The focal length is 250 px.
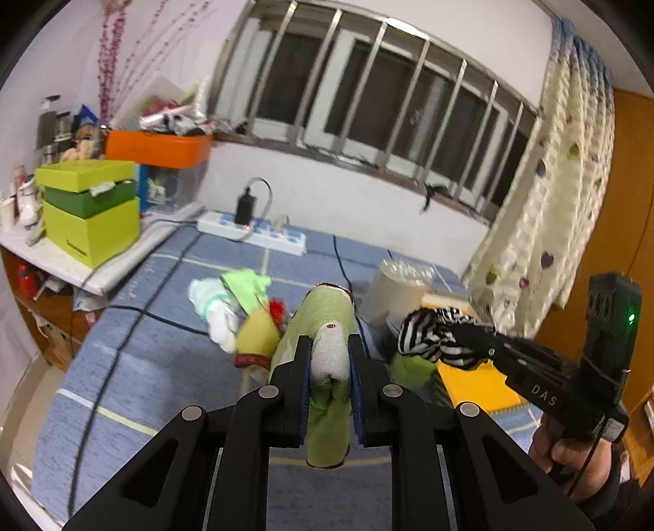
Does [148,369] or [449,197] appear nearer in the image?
[148,369]

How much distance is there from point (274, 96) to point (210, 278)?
657 millimetres

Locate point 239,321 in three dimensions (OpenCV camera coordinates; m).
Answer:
(-0.123, 0.063, 0.340)

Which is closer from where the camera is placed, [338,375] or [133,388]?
[338,375]

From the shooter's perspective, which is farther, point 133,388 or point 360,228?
point 360,228

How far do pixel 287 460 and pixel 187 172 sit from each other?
2.280ft

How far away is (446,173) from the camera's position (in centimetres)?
78.0

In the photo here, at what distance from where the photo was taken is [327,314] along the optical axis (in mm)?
131

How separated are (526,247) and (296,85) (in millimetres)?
991

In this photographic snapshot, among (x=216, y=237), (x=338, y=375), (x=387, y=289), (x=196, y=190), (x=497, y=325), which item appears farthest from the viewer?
(x=497, y=325)

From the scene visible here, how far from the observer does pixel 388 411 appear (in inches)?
2.83

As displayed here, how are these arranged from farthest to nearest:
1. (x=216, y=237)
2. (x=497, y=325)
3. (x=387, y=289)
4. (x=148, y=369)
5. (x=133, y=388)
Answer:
(x=497, y=325), (x=216, y=237), (x=387, y=289), (x=148, y=369), (x=133, y=388)

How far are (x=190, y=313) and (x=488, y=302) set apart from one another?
3.177ft

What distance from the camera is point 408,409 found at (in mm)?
68

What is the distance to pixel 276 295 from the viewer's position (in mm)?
421

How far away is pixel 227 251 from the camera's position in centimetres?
48.9

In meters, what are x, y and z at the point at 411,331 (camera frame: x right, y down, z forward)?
(0.076, 0.048, 0.212)

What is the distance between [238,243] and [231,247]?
0.088 ft

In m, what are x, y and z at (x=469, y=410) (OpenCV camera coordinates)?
(0.046, 0.043, 0.063)

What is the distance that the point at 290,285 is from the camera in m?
0.455

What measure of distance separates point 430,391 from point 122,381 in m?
0.406

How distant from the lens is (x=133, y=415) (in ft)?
0.559

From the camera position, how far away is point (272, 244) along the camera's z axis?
21.68 inches
